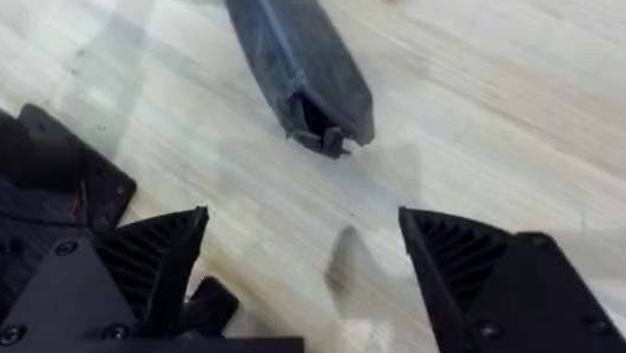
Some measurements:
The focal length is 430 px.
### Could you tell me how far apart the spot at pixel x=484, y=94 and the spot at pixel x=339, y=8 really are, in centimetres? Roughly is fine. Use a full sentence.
The segment joining the spot at pixel x=484, y=94 and the spot at pixel x=339, y=8 has a length of 16 cm.

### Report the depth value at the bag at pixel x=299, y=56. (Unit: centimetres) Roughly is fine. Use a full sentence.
The z-distance from the camera to the bag at pixel x=299, y=56 is 33 cm.

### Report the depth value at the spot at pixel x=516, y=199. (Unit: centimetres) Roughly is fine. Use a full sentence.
Along the camera's viewing axis, the spot at pixel x=516, y=199 is 36 cm out.

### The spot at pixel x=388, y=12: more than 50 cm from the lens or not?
no

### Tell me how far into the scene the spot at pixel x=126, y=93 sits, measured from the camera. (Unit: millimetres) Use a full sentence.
The spot at pixel x=126, y=93 is at a depth of 488 mm.

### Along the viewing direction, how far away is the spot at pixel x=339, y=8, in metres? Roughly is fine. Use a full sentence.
Looking through the camera, the spot at pixel x=339, y=8 is about 0.41 m away.

